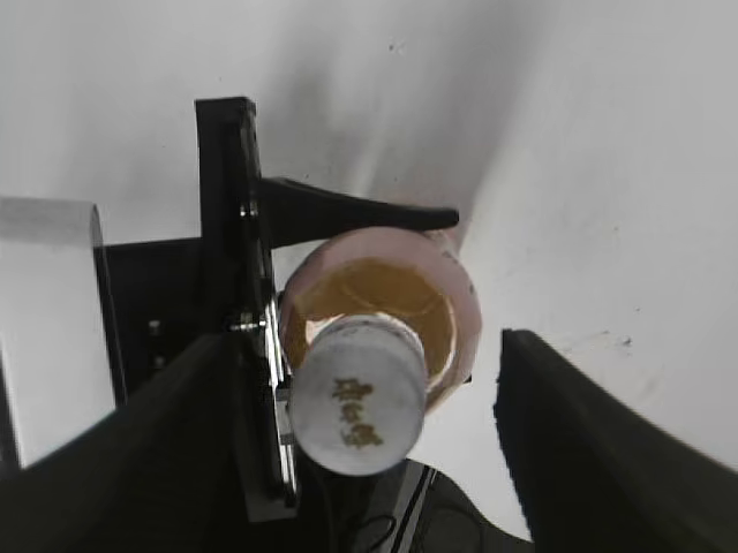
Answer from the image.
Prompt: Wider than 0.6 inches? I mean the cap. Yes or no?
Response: Yes

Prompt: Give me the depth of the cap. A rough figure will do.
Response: It's about 4 inches away.

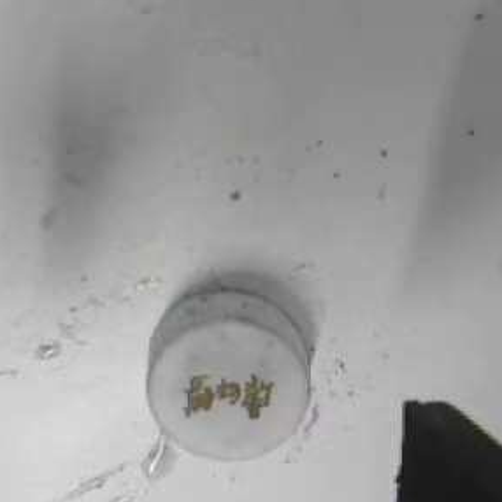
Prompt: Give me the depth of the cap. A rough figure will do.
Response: It's about 6 inches away.

